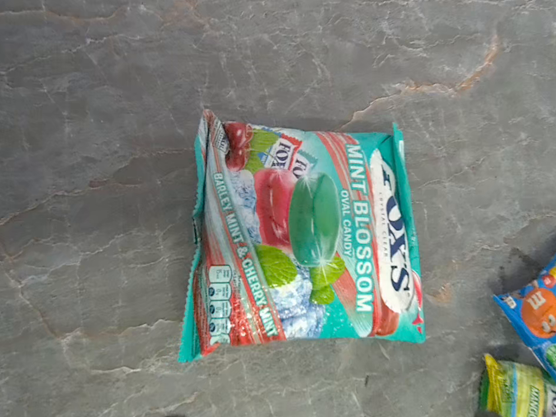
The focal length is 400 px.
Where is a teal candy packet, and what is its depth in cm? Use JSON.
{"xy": [305, 231], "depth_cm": 21.8}
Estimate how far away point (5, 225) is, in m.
0.214
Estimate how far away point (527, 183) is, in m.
0.321
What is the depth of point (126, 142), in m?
0.241
